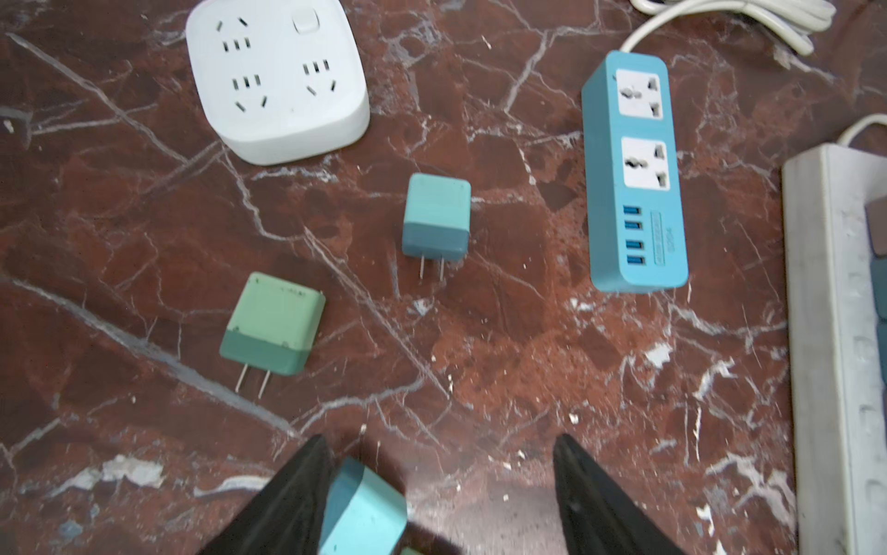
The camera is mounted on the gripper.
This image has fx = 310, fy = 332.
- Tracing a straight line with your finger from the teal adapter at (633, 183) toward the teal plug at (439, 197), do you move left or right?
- Left.
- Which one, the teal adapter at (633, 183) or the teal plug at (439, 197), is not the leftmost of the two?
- The teal adapter.
